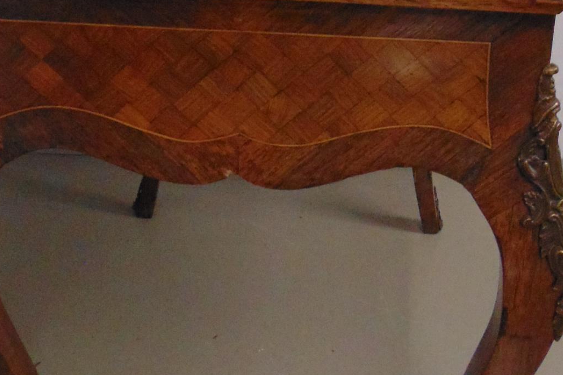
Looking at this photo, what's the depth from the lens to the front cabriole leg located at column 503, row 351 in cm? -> 127
